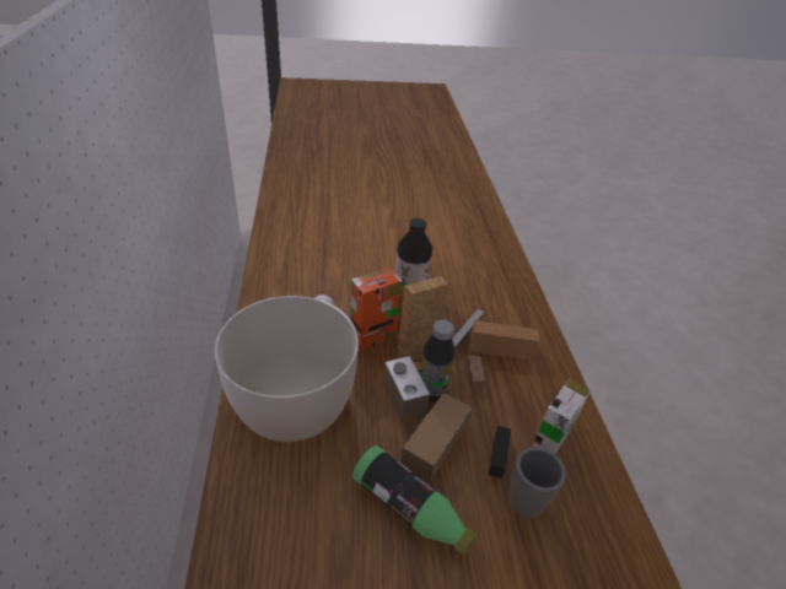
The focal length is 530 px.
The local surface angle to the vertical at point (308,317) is 3°.
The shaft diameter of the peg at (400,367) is 0.021 m.
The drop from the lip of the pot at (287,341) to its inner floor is 0.118 m.
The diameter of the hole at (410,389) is 0.021 m.
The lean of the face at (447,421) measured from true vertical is 90°.
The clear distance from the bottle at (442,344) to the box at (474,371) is 0.041 m.
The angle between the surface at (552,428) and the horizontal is 90°.
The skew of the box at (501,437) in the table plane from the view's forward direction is 13°.
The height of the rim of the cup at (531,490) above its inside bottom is 0.078 m.
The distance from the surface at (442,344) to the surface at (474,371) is 0.131 m.
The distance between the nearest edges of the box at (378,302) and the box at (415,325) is 0.038 m.
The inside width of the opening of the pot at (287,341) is 0.196 m.
